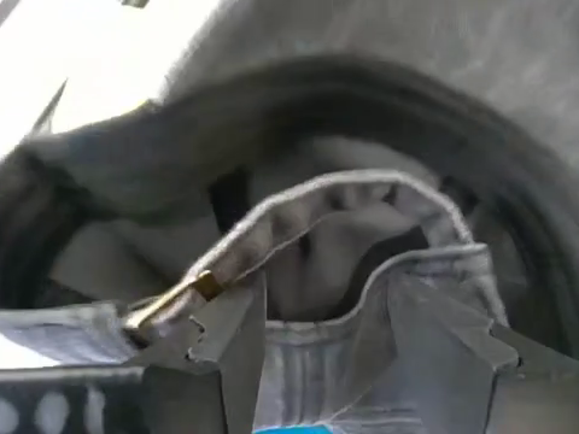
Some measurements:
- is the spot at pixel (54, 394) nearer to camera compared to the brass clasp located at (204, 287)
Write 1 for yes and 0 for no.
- 1
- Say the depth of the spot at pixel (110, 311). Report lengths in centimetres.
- roughly 8.5 cm
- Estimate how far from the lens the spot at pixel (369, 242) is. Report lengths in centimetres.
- roughly 11.3 cm
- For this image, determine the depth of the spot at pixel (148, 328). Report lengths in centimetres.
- roughly 8.5 cm
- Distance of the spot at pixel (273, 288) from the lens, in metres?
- roughly 0.113 m
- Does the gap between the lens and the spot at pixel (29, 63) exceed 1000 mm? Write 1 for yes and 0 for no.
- 0
